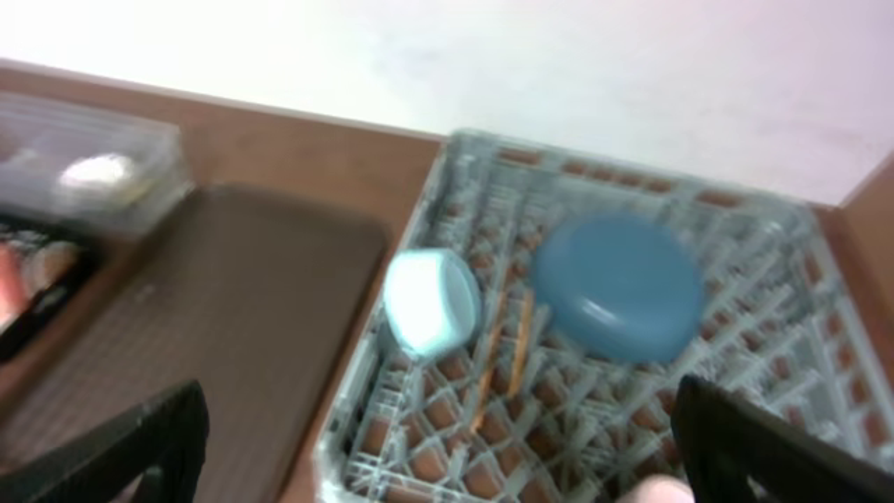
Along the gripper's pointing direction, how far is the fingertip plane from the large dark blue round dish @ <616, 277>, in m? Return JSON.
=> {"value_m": 0.357}
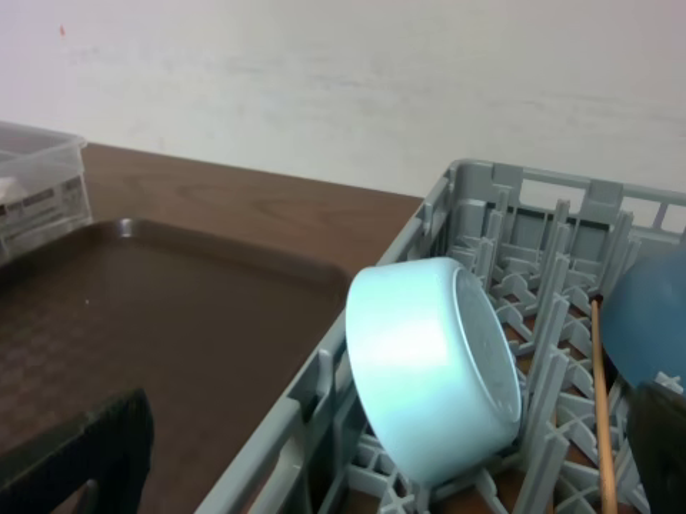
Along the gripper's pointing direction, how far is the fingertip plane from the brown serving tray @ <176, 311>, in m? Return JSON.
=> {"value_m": 0.256}
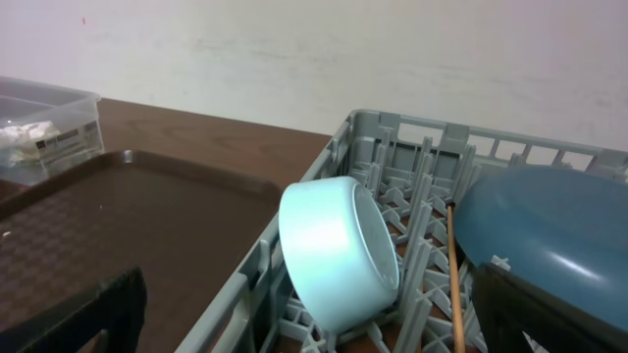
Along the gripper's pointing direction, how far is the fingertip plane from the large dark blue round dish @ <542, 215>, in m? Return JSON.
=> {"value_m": 0.149}
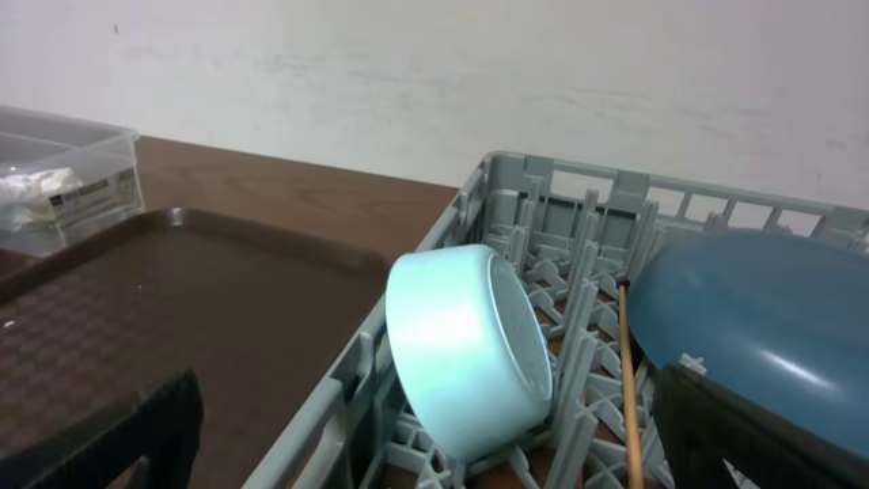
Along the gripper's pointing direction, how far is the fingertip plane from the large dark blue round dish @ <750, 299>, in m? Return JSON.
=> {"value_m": 0.147}
